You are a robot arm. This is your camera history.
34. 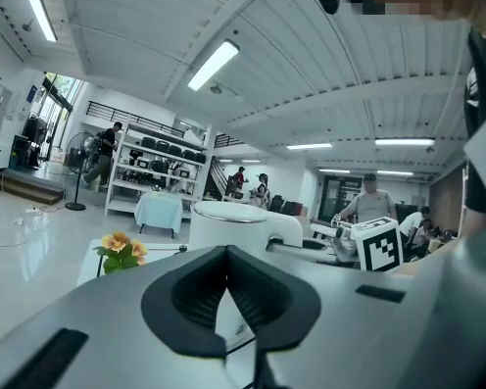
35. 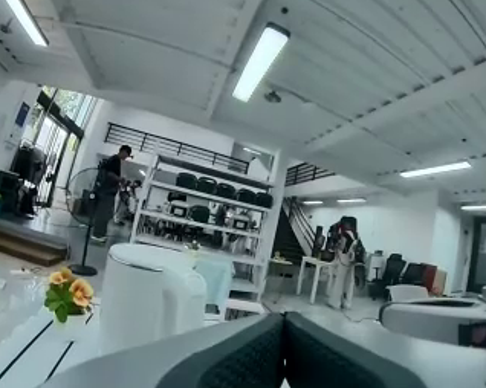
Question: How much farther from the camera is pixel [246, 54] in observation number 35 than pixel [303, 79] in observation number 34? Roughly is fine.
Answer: 0.5 metres

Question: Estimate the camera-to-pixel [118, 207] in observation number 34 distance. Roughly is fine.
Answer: 2.3 metres

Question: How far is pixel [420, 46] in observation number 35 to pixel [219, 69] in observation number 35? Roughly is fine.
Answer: 2.2 metres

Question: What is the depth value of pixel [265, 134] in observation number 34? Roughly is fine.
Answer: 4.2 metres

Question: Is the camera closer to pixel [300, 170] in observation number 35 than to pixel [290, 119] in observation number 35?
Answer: nope

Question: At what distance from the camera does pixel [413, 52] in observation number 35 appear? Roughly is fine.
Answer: 1.5 metres

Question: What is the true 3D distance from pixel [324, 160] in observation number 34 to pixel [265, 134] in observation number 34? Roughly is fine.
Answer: 2.5 metres

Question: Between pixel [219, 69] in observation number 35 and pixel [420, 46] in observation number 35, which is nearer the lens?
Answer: pixel [420, 46] in observation number 35

